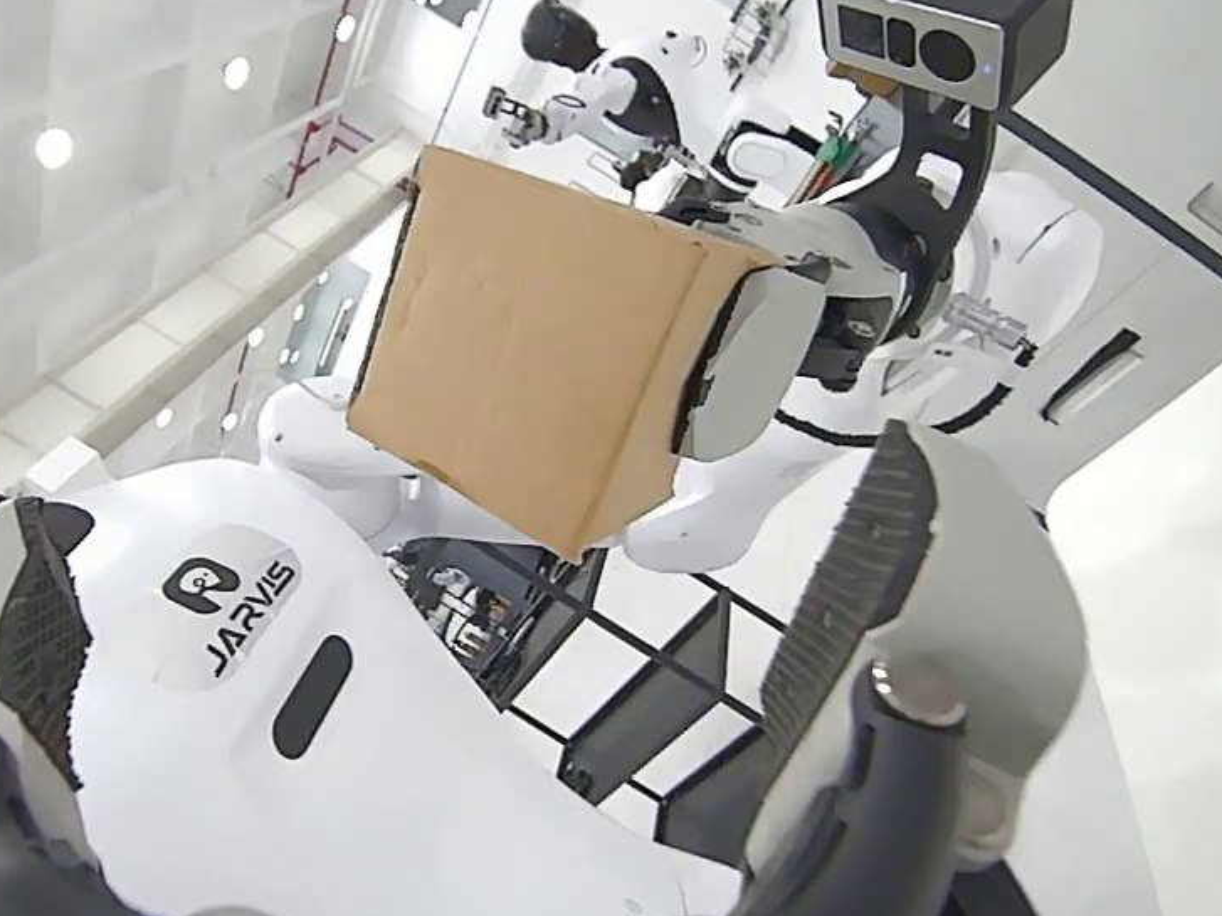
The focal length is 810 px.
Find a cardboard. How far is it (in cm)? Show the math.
Pixel: (548, 321)
Opposite edges: (496, 515), (601, 198)
Size in the image = √((601 − 496)² + (515 − 198)²) = 334 px
Actual size ≈ 7.8 cm
Depth = focal length × actual size ÷ size in the image = 810 × 7.8 ÷ 334 = 18.9 cm
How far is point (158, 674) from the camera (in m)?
0.353
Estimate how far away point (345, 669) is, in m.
0.415
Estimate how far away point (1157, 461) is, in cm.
60.8
